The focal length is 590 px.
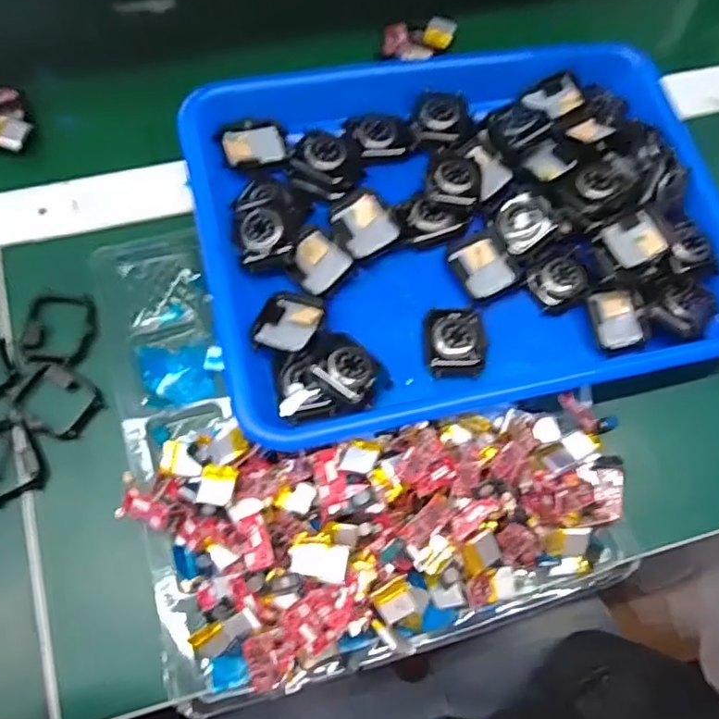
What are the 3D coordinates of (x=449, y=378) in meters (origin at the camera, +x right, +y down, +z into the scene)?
(0.054, 0.012, 0.348)

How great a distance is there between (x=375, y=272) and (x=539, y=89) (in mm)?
195

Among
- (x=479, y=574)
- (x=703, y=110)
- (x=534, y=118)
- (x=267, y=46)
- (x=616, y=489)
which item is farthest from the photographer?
(x=267, y=46)

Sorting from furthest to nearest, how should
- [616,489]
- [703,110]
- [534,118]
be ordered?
[703,110] > [534,118] > [616,489]

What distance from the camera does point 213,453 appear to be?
32.7 cm

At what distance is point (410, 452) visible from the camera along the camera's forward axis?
1.012 ft

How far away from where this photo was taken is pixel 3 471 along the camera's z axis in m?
0.349

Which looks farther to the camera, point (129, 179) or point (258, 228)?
point (129, 179)

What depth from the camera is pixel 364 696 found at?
452 mm

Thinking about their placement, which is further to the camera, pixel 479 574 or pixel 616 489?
pixel 616 489

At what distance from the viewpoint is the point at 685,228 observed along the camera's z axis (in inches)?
14.77

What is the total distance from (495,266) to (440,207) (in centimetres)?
5.1

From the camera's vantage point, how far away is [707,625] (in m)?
0.651

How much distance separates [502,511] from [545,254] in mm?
170

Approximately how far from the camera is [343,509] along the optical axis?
298mm

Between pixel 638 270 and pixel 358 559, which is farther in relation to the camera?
pixel 638 270

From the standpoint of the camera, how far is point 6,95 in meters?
0.452

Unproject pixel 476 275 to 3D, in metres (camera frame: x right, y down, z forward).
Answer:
(0.074, -0.050, 0.374)

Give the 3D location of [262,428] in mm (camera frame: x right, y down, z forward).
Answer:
(-50, 38, 317)

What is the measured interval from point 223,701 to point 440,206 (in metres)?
0.312

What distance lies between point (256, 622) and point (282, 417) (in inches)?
4.29

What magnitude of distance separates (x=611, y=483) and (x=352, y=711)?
0.937 ft

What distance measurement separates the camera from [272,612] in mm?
300
